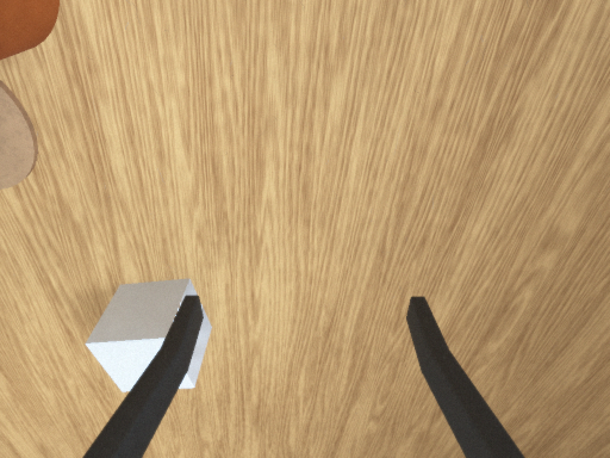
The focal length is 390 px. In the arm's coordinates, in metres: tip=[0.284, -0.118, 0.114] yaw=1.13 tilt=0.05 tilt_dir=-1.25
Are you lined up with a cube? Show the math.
Cube: at (143, 329)
Spot straight below the gripper: (312, 165)
Offset right in the picture ≈ -0.111 m
Offset up in the picture ≈ -0.101 m
Picture right, in the arm's axes = (cos(yaw), sin(yaw)) = (cos(1.13), sin(1.13)) = (0.427, 0.904)
Picture up, in the arm's axes = (-sin(yaw), cos(yaw)) = (-0.904, 0.427)
Move = offset right · picture right + offset up · picture up = -0.111 · (0.427, 0.904) + (-0.101) · (-0.904, 0.427) = (0.044, -0.143) m
Target = tip + move = (0.284, -0.118) + (0.044, -0.143) = (0.328, -0.261) m
Length of the move = √(0.044² + (-0.143)²) = 0.150 m
Lined up (within 0.02 m)? 0.150 ≥ 0.02, so no
